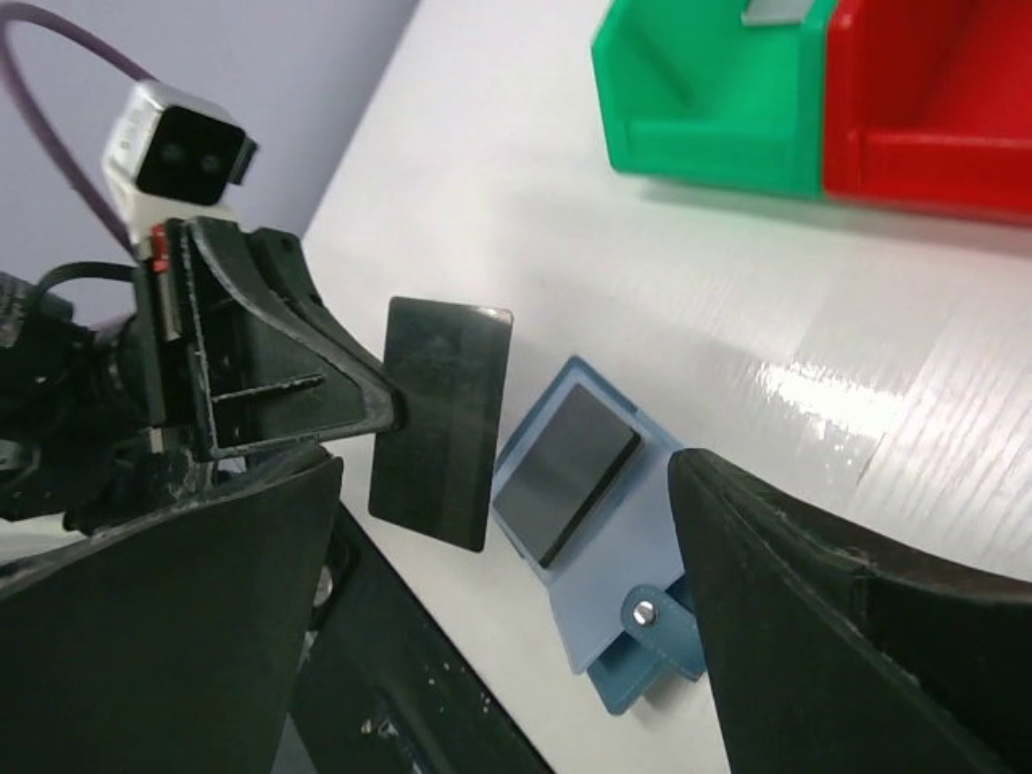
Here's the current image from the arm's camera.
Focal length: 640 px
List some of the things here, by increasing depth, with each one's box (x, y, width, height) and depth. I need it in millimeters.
1. black rectangular plate: [369, 298, 144, 253]; 219 mm
2. red plastic bin: [824, 0, 208, 221]; 258 mm
3. black rectangular plate: [493, 384, 149, 184]; 323 mm
4. green plastic bin: [592, 0, 246, 197]; 335 mm

